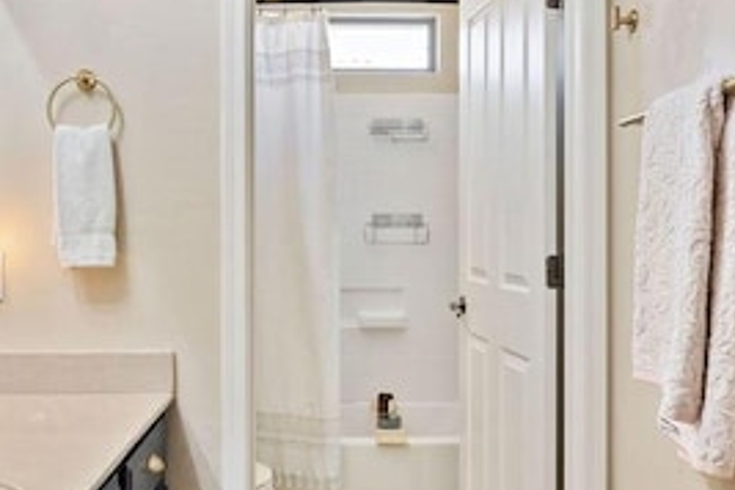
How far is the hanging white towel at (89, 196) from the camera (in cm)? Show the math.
Edge pixels: (83, 125), (88, 268)
Physical size ~ 35.2 cm
Apparent size = sqrt((88 - 83)**2 + (268 - 125)**2) = 143 px
Focal length ~ 740 px
Distance = focal length * physical size / apparent size = 740 * 35.2 / 143 = 182.2 cm
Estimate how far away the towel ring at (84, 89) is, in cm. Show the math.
Edge pixels: (44, 109), (122, 109)
Physical size ~ 19.6 cm
Apparent size = 122 - 44 = 78 px
Distance = focal length * physical size / apparent size = 740 * 19.6 / 78 = 185.9 cm
